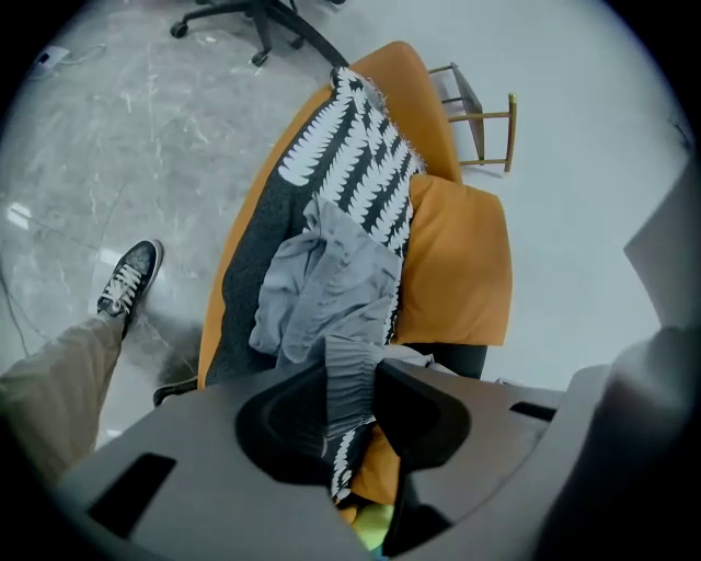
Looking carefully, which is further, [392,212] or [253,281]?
[392,212]

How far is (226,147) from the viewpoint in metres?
0.385

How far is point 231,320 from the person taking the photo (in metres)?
0.157

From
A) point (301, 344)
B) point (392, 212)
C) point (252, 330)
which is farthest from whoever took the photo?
point (392, 212)

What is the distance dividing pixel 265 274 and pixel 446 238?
438mm

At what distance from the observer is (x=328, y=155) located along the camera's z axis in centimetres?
22.9

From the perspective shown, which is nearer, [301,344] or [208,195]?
[301,344]

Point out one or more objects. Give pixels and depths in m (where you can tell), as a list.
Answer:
- shorts [329,285]: 0.228 m
- office chair [261,24]
- wooden stool [475,116]
- gathered elastic waistband [348,379]: 0.089 m

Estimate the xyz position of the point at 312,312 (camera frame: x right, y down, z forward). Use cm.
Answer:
(-5.0, 4.7, 21.3)

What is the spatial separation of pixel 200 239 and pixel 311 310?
0.470 metres

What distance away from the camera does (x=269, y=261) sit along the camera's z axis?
18.0 centimetres

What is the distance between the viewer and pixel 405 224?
41.5 cm

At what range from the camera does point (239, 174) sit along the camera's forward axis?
437 millimetres

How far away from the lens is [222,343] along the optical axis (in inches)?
6.13

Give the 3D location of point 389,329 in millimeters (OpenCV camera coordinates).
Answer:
(102, 135, 414)

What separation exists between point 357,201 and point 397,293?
25.1 centimetres

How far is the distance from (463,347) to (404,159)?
0.628 m

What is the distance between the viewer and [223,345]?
0.509ft
